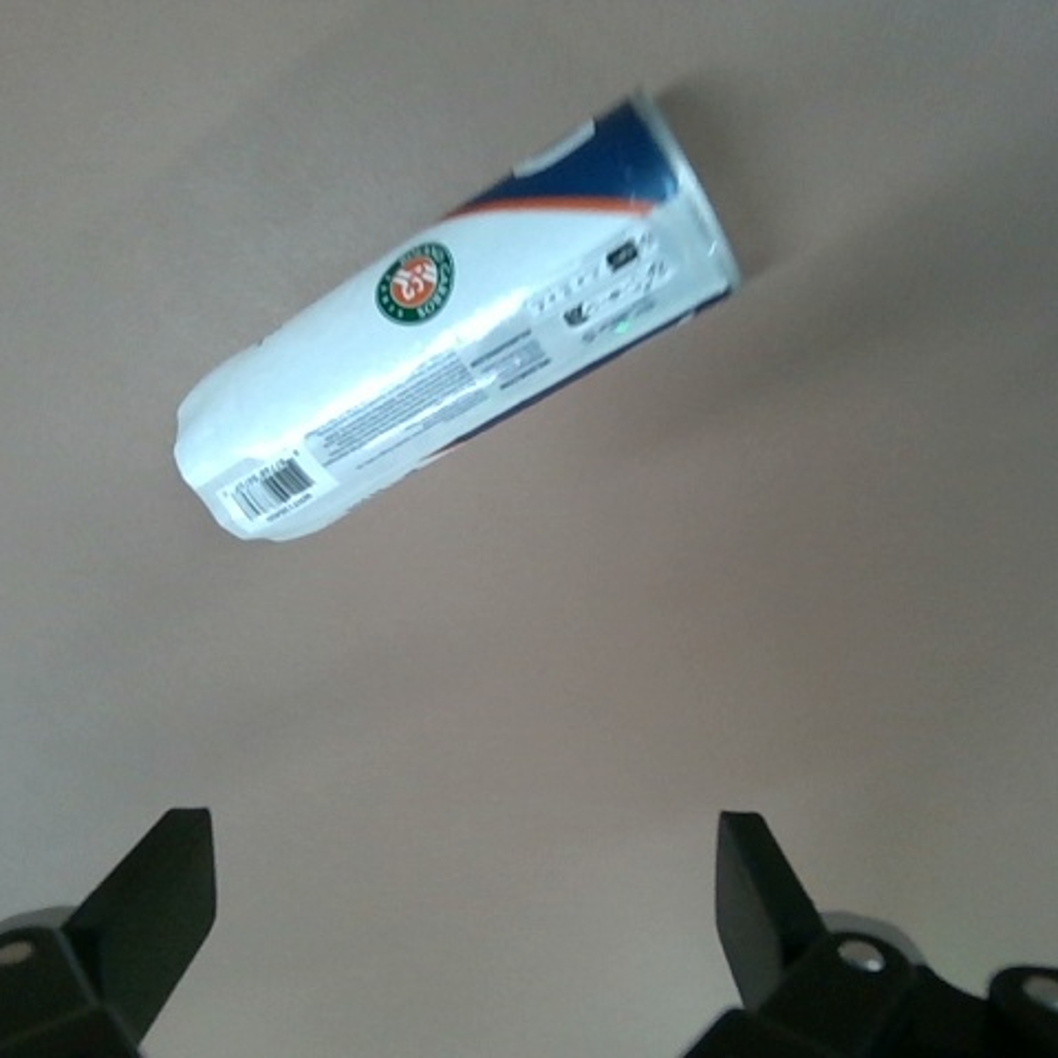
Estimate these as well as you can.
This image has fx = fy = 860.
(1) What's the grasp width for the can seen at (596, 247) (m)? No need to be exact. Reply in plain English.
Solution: Side to side, the width of the can seen at (596, 247) is about 0.07 metres.
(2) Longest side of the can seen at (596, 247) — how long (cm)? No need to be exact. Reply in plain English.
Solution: End to end, the can seen at (596, 247) spans about 21 centimetres.
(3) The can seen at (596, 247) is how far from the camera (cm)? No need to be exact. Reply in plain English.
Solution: The can seen at (596, 247) appears at a camera distance of 27 centimetres.
